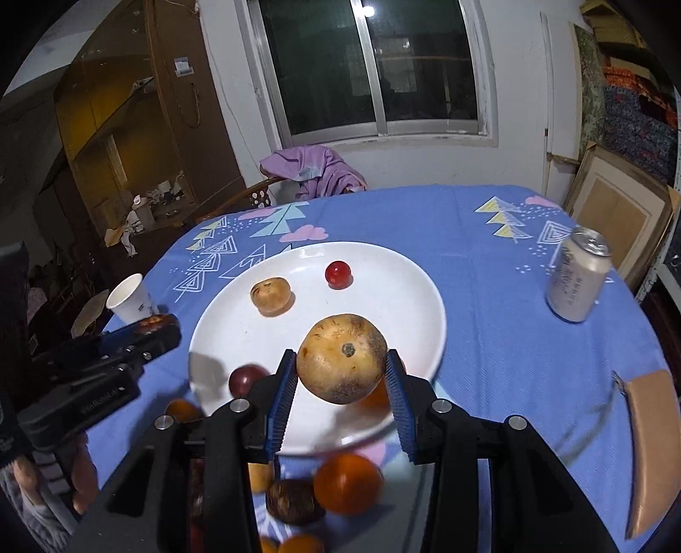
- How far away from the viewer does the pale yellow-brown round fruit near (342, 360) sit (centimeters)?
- 11.0 centimeters.
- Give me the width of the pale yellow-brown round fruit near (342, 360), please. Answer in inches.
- 1.6 inches.
